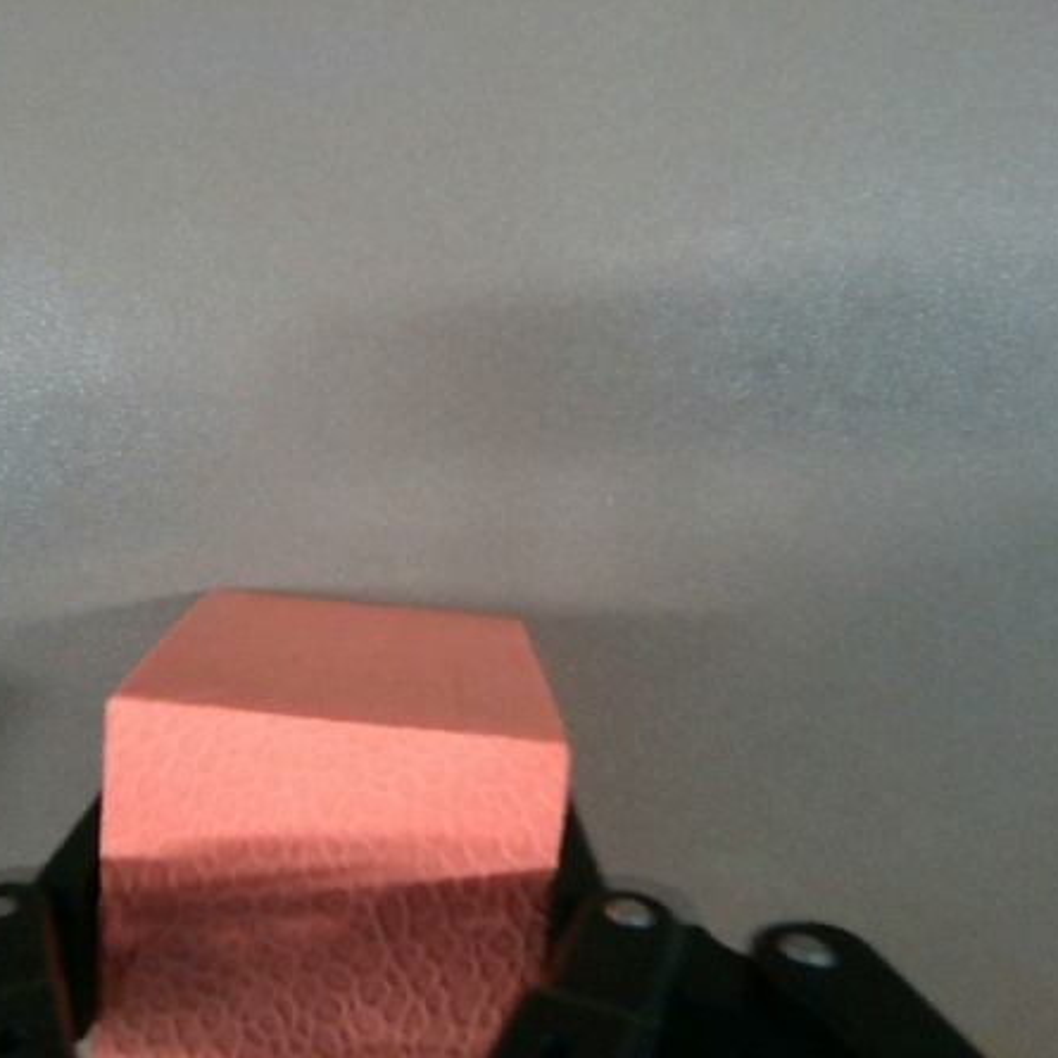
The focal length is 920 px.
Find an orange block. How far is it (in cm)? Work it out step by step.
Location: (336, 785)
Endpoints: (103, 822), (559, 837)
Size in pixels = √((559 - 103)² + (837 - 822)²) = 456 px
True size ≈ 5.9 cm
Distance from the camera = focal length × true size / size in pixels = 920 × 5.9 / 456 = 11.9 cm
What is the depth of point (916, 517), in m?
0.174
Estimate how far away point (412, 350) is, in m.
0.171
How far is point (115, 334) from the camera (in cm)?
17.1
